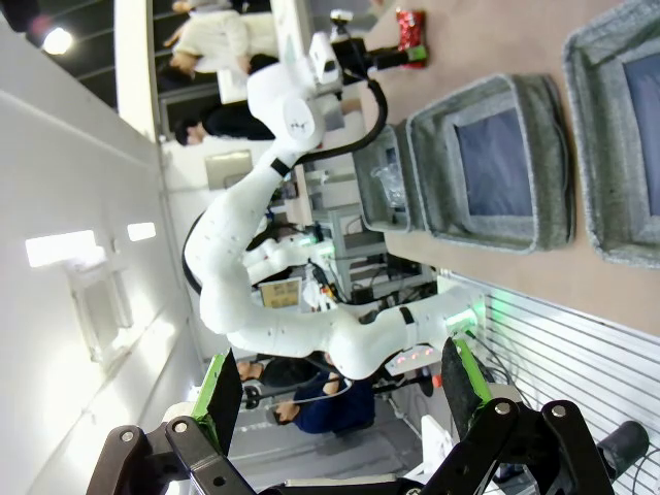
[INFO] estimated 3D distance, point [134, 290] to point [395, 107]: 366 centimetres.
[INFO] point [586, 309] range from camera: 40 centimetres.
[INFO] depth reading for point [134, 290]: 366 centimetres.
